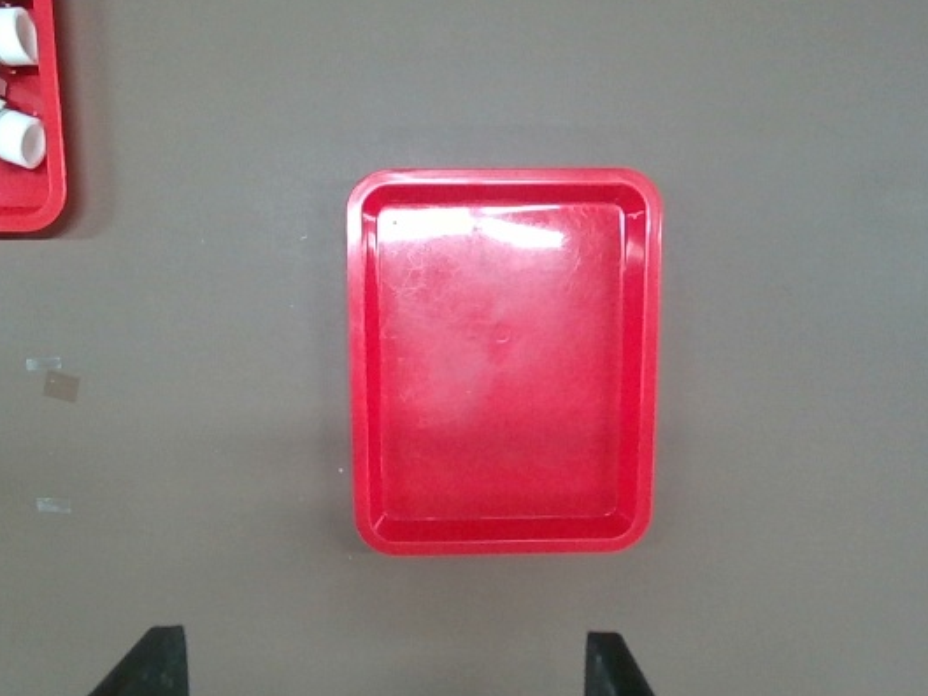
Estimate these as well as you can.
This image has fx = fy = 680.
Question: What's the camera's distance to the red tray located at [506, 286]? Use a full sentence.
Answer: The red tray located at [506, 286] is at a depth of 599 millimeters.

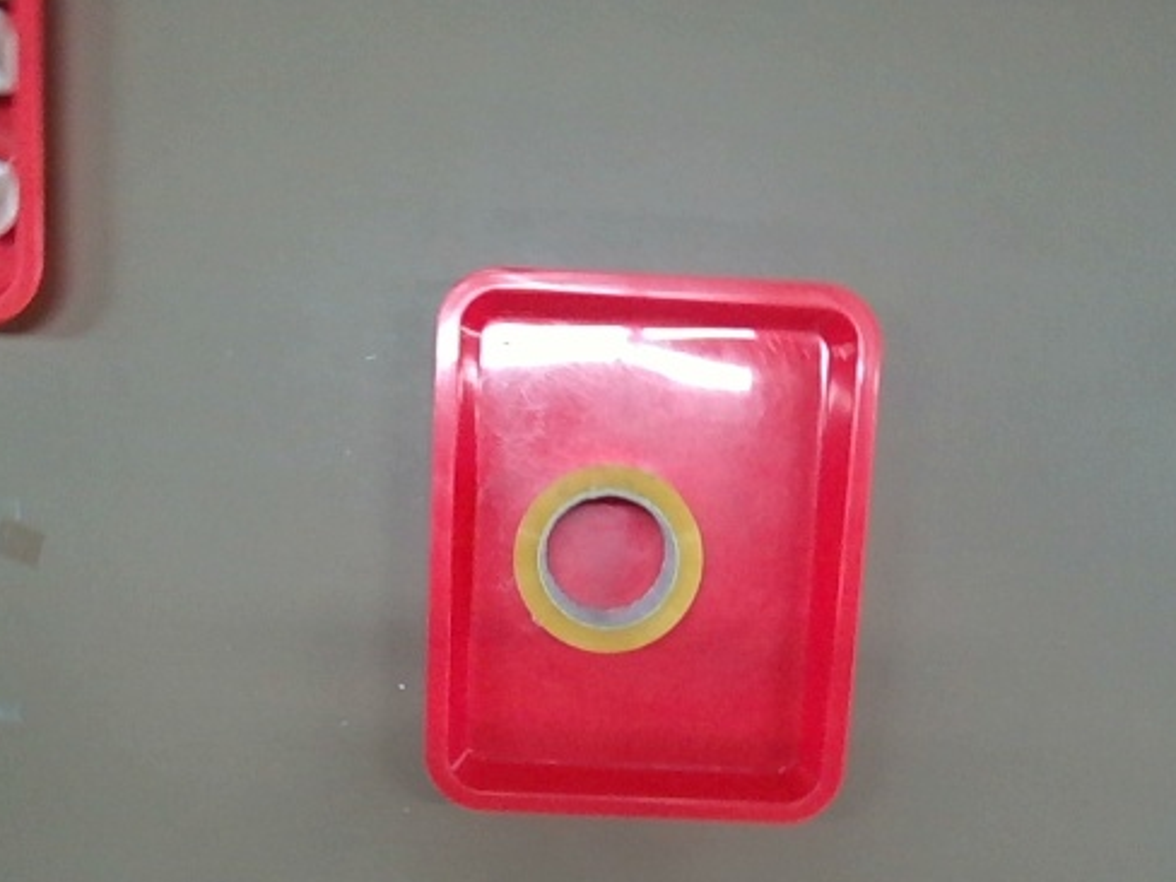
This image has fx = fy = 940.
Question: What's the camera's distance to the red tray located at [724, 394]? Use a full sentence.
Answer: The red tray located at [724, 394] is at a depth of 580 millimeters.

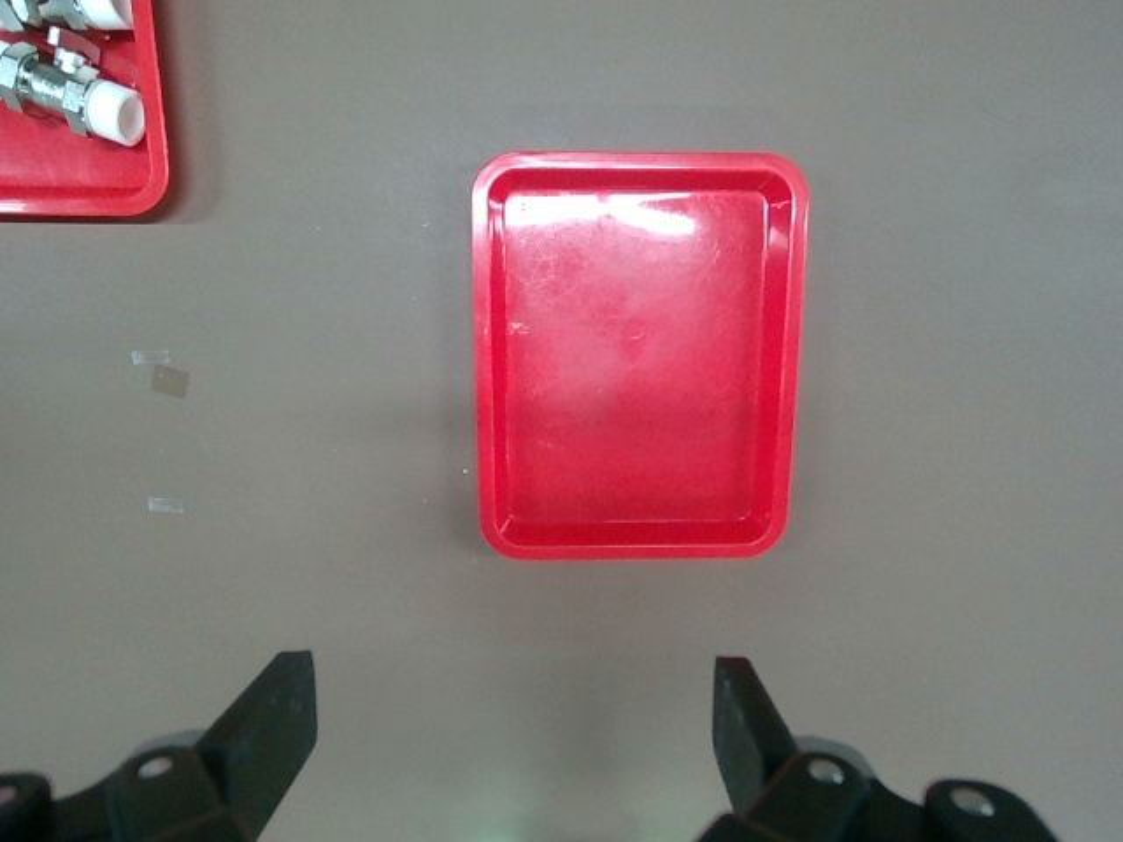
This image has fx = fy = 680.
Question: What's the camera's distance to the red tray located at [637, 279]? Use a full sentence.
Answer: The red tray located at [637, 279] is at a depth of 565 millimeters.

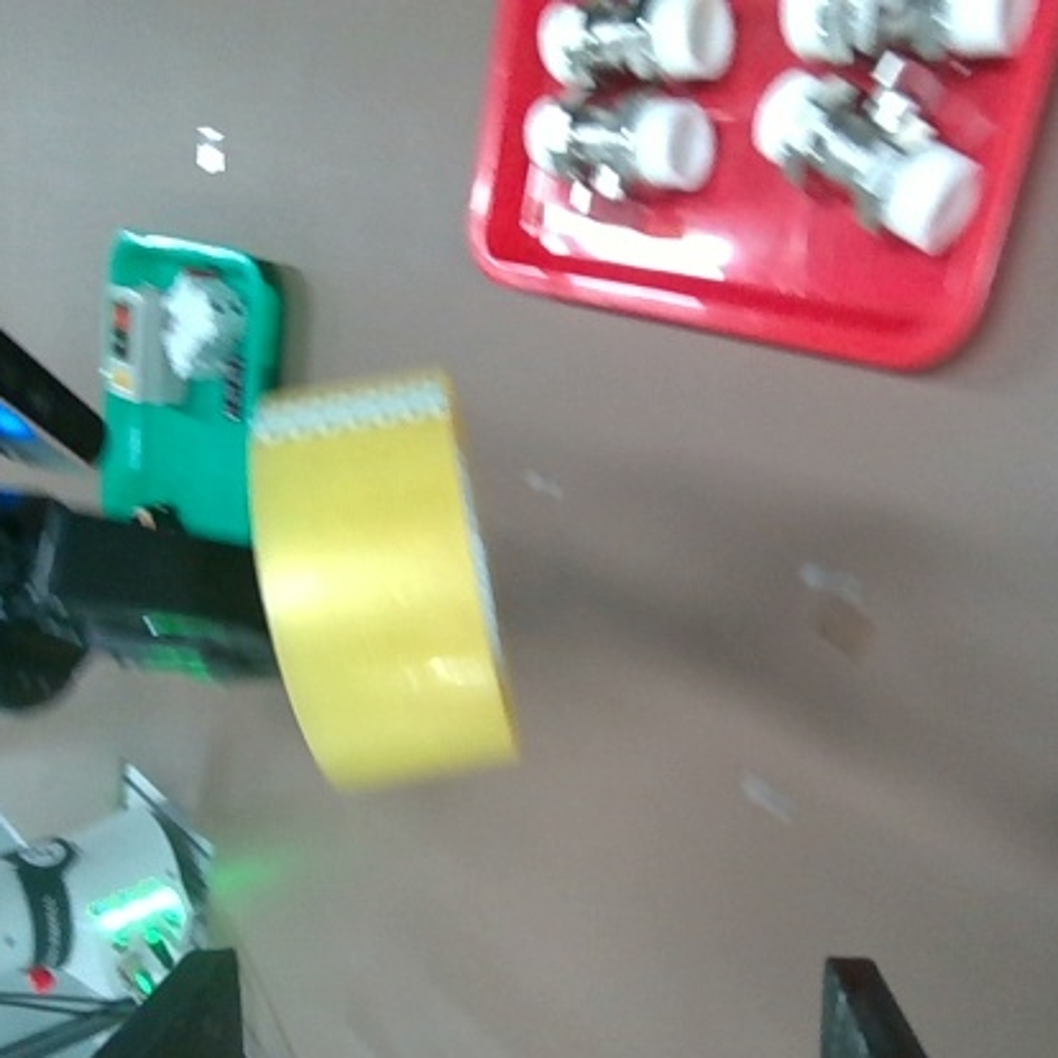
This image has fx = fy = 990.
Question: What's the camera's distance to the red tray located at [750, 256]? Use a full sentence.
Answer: The red tray located at [750, 256] is at a depth of 519 millimeters.

